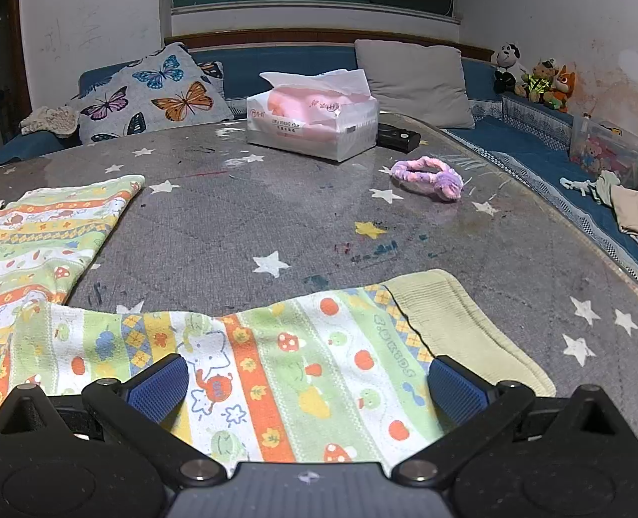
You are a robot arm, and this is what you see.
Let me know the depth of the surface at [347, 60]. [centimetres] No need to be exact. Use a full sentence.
From where the picture was taken, the surface at [347, 60] is about 164 cm away.

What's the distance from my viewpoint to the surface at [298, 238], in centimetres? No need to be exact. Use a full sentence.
The surface at [298, 238] sits 24 cm from the camera.

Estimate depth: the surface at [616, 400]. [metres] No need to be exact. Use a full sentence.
In camera coordinates, the surface at [616, 400] has a depth of 0.13 m.

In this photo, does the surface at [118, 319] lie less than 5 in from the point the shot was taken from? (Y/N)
N

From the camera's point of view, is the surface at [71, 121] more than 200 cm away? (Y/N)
N

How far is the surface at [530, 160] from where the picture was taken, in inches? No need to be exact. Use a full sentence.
The surface at [530, 160] has a depth from the camera of 52 in.

